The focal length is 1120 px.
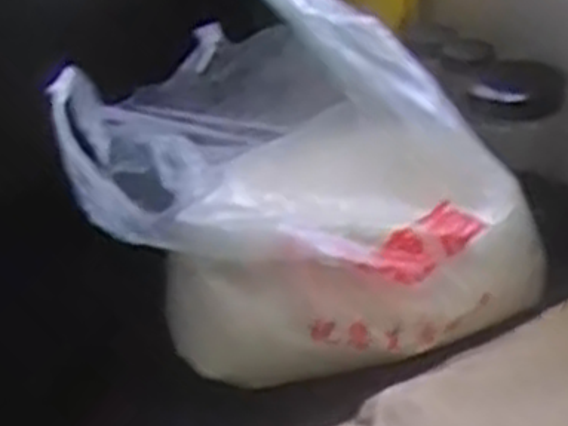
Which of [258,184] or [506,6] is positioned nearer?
[258,184]

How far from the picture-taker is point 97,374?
140.3 cm

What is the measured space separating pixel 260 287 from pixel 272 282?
10 mm

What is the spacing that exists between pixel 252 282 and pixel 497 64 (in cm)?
40.9

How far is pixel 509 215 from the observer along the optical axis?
35.55 inches

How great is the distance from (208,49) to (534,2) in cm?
36.7

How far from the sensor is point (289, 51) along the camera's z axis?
964 mm

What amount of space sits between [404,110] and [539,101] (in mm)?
275

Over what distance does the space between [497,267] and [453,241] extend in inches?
2.02

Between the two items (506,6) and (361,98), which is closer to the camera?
(361,98)

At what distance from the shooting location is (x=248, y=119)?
1.006 metres

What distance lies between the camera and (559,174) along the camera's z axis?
1107 millimetres

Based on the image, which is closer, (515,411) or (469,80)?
(515,411)

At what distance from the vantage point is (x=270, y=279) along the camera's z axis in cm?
87.4

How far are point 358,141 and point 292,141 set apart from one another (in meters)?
0.053

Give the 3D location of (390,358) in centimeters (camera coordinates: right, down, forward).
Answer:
(8.4, 11.5, 88.1)

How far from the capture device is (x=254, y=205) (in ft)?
2.864

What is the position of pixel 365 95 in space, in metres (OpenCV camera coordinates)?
(0.064, -0.092, 0.890)

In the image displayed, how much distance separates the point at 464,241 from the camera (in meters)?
0.869

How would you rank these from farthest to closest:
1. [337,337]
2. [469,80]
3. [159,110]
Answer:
[469,80]
[159,110]
[337,337]

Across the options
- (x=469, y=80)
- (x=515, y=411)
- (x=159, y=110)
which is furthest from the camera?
(x=469, y=80)

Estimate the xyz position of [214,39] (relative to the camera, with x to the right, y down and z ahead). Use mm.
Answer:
(-58, -146, 970)

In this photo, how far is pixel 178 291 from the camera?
36.14 inches
